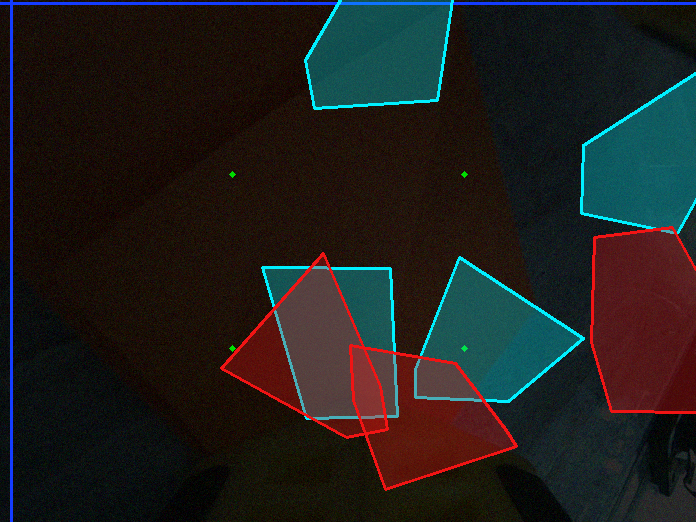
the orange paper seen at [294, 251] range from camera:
75 mm
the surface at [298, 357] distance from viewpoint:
79 mm
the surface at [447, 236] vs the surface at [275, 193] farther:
The surface at [447, 236]
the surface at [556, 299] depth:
150 mm
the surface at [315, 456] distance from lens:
70 mm
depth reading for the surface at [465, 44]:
97 mm
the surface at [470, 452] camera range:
66 mm
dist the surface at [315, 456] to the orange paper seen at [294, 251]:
35 mm
